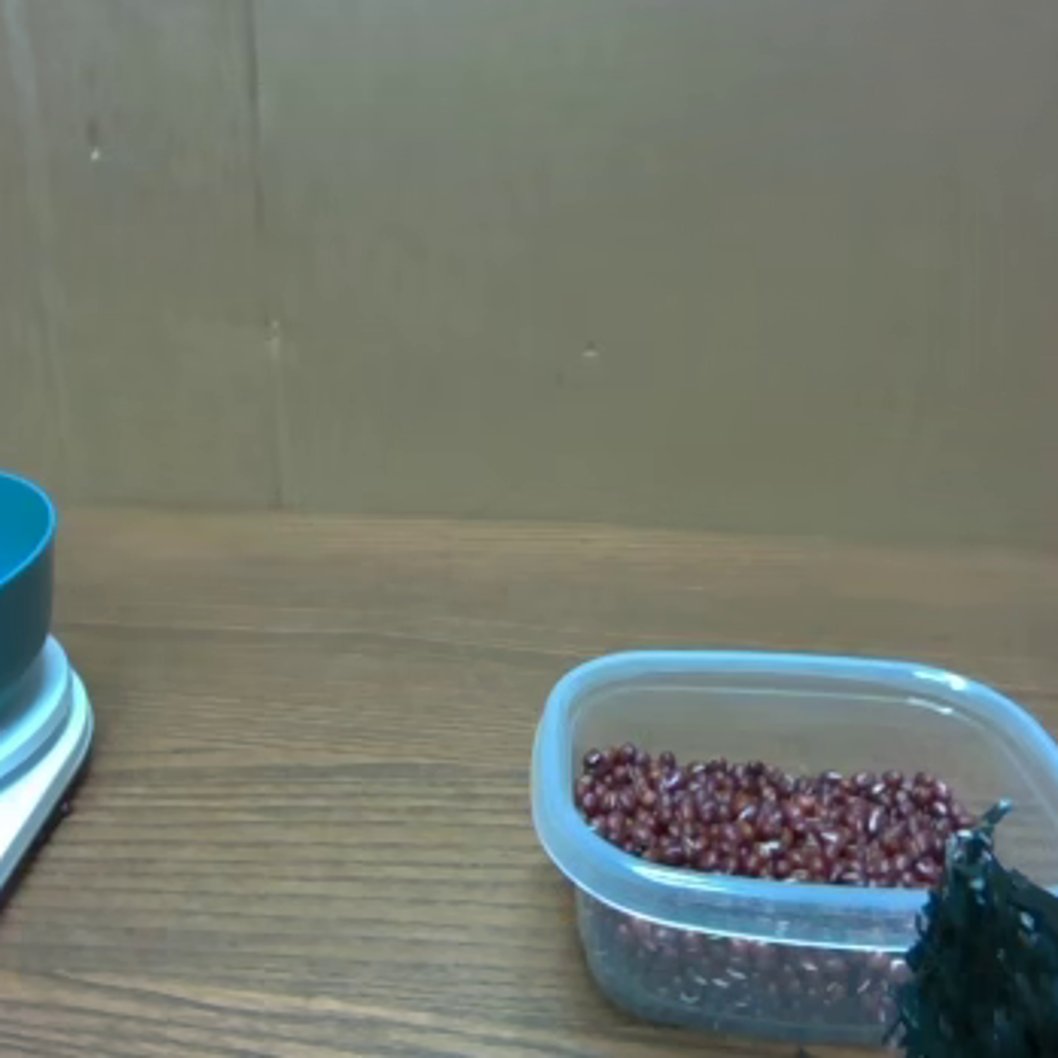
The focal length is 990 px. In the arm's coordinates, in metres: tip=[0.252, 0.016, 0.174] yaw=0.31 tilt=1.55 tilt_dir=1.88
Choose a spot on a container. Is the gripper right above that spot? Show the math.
Container: at (740, 956)
Going straight down, the gripper lands: below the picture
Gap right in the picture ~ 0.077 m
Gap up in the picture ~ 0.117 m
Picture right, in the arm's axes = (cos(yaw), sin(yaw)) = (cos(0.31), sin(0.31)) = (0.952, 0.305)
Picture up, in the arm's axes = (-sin(yaw), cos(yaw)) = (-0.305, 0.952)
Move = gap right * picture right + gap up * picture up = 0.077 * (0.952, 0.305) + 0.117 * (-0.305, 0.952) = (0.038, 0.135) m
Target = tip + move = (0.252, 0.016) + (0.038, 0.135) = (0.290, 0.151) m
Distance to move = sqrt(0.038**2 + 0.135**2) = 0.140 m
Lined up (within 0.02 m)? 0.140 >= 0.02, so no
